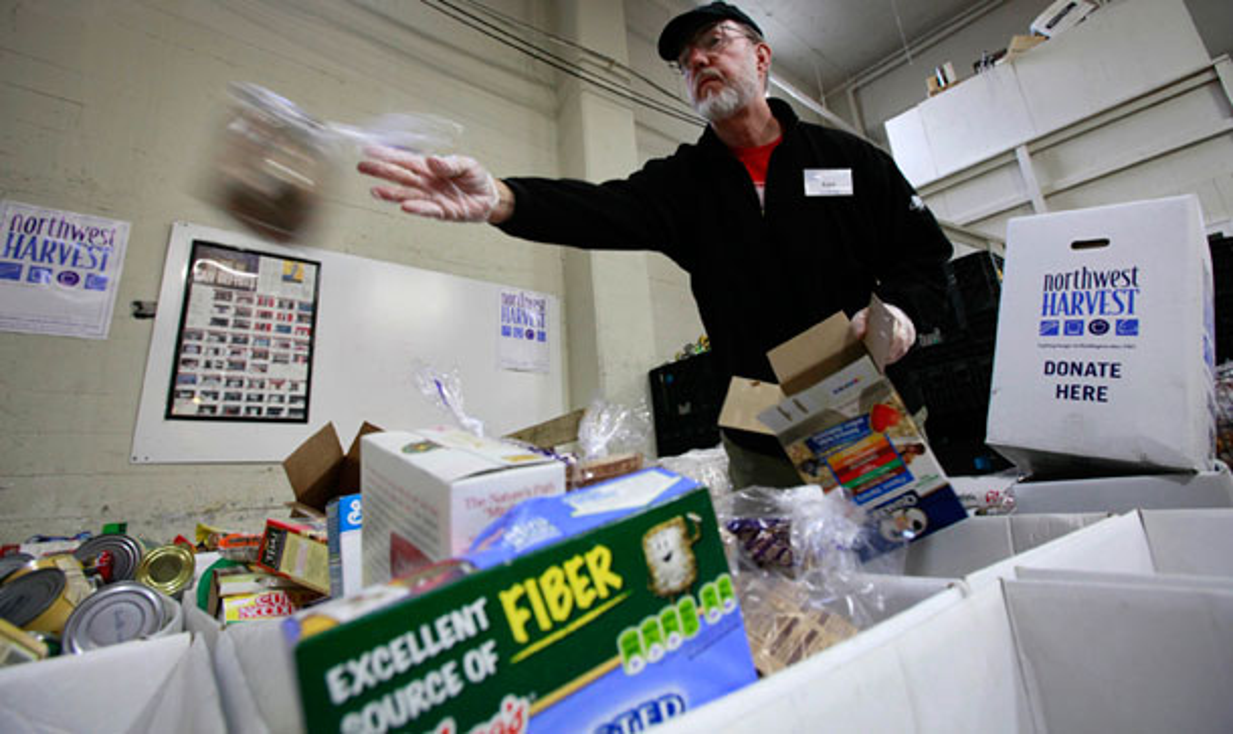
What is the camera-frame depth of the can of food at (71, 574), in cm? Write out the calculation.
Edges: (16, 570), (95, 588)
Physical size parallel to the image plane ~ 13.7 cm
Size in pixels = sqrt((95 - 16)**2 + (588 - 570)**2) = 81 px
Focal length ~ 530 px
Distance from the camera = focal length * physical size / size in pixels = 530 * 13.7 / 81 = 89.6 cm
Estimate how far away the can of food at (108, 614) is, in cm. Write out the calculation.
Edges: (61, 634), (168, 612)
Physical size parallel to the image plane ~ 15.2 cm
Size in pixels = sqrt((168 - 61)**2 + (634 - 612)**2) = 109 px
Distance from the camera = focal length * physical size / size in pixels = 530 * 15.2 / 109 = 73.9 cm
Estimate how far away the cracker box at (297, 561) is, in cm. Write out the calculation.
Edges: (260, 541), (330, 571)
Physical size parallel to the image plane ~ 11.9 cm
Size in pixels = sqrt((330 - 260)**2 + (571 - 541)**2) = 76 px
Distance from the camera = focal length * physical size / size in pixels = 530 * 11.9 / 76 = 83.0 cm
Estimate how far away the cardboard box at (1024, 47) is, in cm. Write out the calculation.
Edges: (1002, 58), (1046, 38)
Physical size parallel to the image plane ~ 34.2 cm
Size in pixels = sqrt((1046 - 1002)**2 + (58 - 38)**2) = 48 px
Distance from the camera = focal length * physical size / size in pixels = 530 * 34.2 / 48 = 377.6 cm
